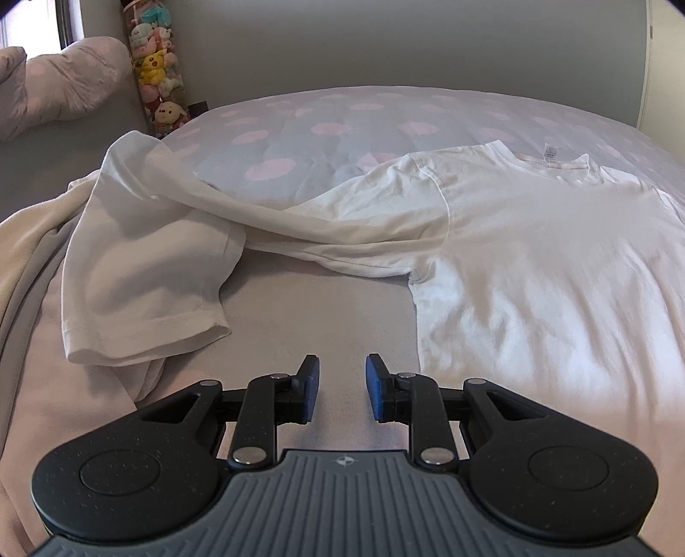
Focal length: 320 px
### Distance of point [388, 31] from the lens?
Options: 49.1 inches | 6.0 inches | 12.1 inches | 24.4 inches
49.1 inches

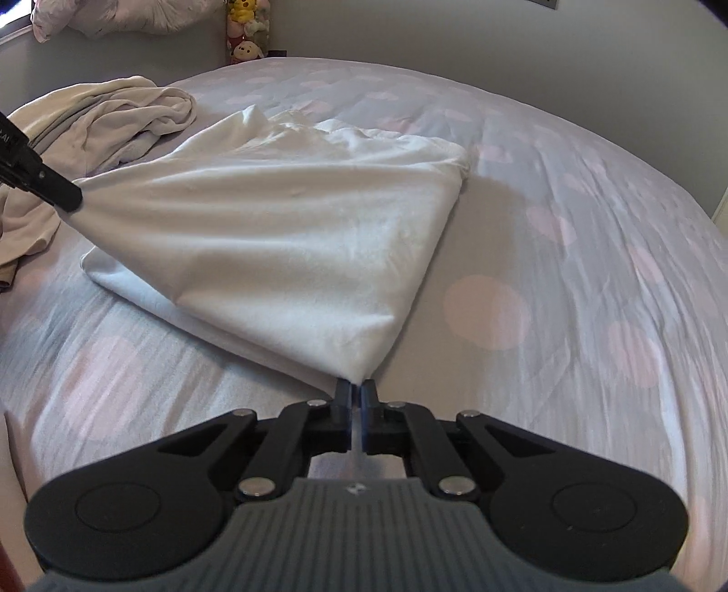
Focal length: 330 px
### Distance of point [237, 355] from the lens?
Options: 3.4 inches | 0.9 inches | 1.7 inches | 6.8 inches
6.8 inches

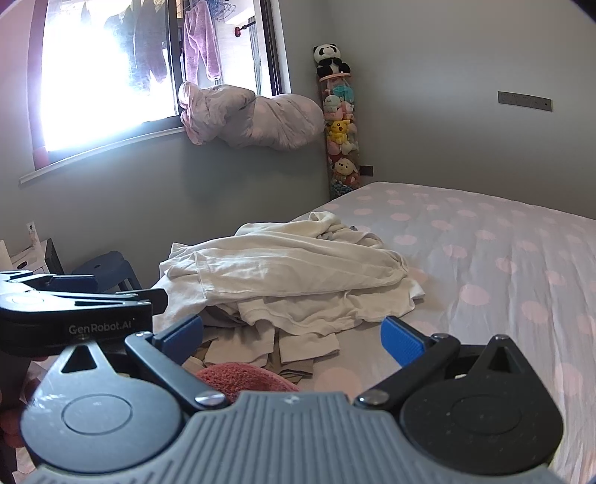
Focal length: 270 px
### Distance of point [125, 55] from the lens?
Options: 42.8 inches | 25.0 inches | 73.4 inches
42.8 inches

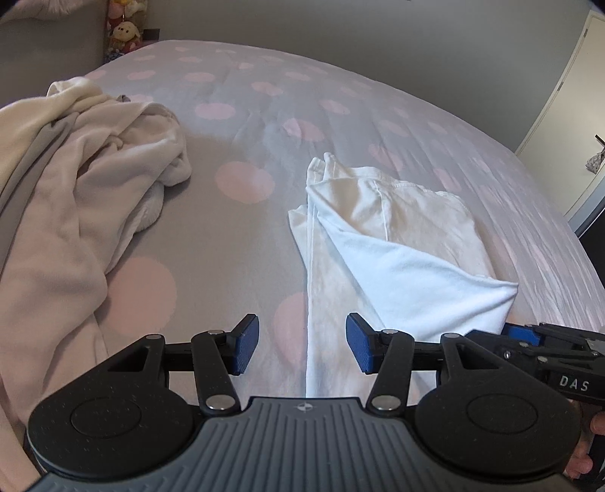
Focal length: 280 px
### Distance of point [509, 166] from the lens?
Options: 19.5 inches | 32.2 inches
32.2 inches

